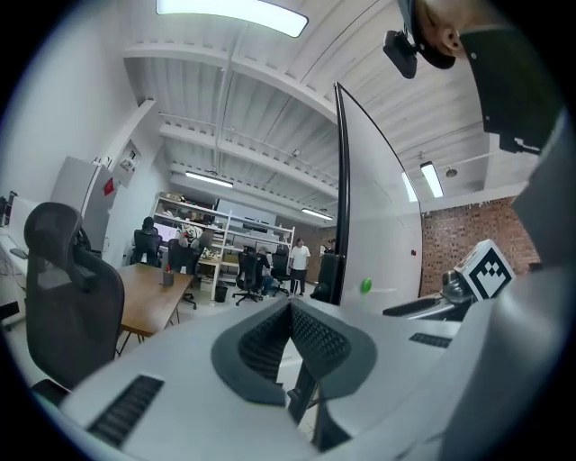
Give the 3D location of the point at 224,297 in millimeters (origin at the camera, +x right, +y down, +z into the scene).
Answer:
(-1321, 1419, 2482)

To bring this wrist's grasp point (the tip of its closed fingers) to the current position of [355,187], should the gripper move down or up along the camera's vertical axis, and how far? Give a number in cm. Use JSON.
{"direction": "up", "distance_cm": 14.3}

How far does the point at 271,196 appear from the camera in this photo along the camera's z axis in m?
4.63

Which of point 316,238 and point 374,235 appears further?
point 316,238

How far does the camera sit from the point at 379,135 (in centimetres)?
47.4

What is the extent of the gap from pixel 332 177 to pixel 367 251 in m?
3.30

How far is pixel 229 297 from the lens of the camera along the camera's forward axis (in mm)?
2706

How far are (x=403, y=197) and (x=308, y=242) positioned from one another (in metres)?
4.68

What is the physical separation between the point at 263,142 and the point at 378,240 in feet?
8.89

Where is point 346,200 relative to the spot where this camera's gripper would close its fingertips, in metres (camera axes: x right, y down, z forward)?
(0.104, -0.109, 0.138)

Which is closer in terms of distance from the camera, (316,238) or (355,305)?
(355,305)

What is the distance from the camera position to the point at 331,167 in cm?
277.9

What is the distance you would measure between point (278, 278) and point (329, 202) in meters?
3.06

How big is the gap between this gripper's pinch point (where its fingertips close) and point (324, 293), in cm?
10.6

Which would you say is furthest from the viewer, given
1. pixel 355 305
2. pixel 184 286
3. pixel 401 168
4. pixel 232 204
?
pixel 232 204

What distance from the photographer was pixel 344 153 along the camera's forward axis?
272mm

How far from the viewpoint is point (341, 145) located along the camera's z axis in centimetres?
27.8

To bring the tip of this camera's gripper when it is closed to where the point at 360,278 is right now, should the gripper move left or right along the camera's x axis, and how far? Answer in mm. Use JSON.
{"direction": "right", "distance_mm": 141}

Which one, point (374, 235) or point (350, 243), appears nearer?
point (350, 243)

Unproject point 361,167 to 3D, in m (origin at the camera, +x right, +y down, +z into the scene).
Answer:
(0.184, -0.155, 0.303)

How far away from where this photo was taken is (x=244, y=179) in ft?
12.94

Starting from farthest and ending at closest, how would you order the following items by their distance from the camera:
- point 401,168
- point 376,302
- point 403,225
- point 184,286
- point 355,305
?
point 184,286
point 401,168
point 403,225
point 376,302
point 355,305

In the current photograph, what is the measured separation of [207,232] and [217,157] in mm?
1858

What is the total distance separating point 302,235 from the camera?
5.44 meters

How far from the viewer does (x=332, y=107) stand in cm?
137.5

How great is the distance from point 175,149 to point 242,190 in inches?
90.19

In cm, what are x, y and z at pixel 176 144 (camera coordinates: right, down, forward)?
(-265.7, -201.4, 237.7)
